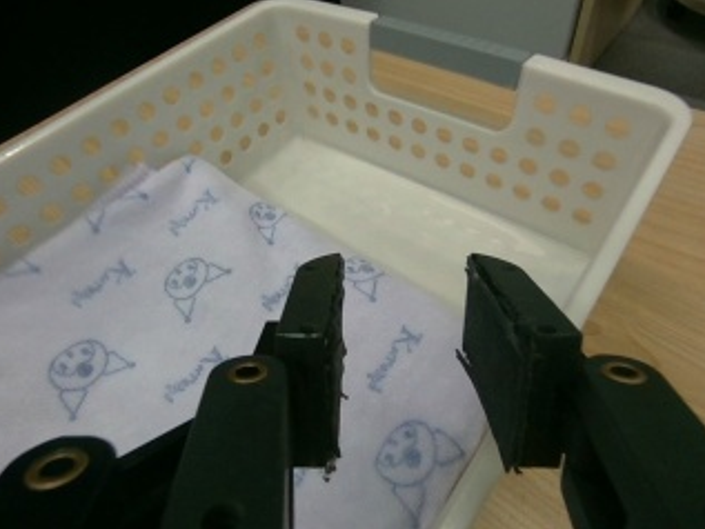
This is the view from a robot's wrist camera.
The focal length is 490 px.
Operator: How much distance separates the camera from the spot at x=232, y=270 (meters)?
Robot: 0.206 m
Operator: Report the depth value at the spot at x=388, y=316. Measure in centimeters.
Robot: 18.2 cm
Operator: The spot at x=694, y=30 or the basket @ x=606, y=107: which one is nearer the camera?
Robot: The basket @ x=606, y=107
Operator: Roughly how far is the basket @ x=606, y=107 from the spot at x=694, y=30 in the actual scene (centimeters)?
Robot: 166.6 cm
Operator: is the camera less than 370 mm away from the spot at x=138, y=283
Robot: Yes
